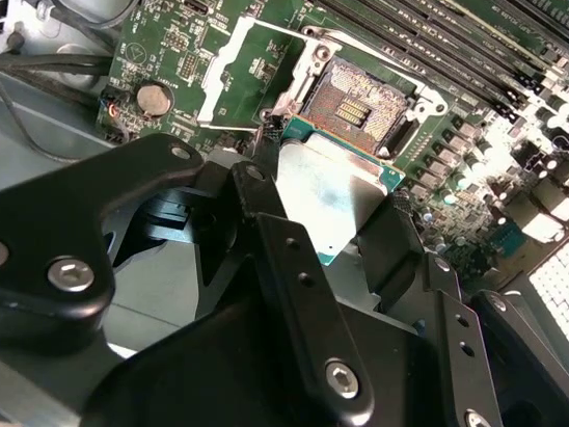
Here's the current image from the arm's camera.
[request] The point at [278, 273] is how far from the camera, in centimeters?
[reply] 8.0 centimeters
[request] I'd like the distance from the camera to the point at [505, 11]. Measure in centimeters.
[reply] 21.8 centimeters
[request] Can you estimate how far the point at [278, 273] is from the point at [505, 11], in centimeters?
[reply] 22.2 centimeters
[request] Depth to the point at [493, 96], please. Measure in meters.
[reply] 0.245 meters
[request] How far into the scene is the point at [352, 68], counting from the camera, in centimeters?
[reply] 23.7 centimeters
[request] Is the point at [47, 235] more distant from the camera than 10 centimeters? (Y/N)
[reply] N
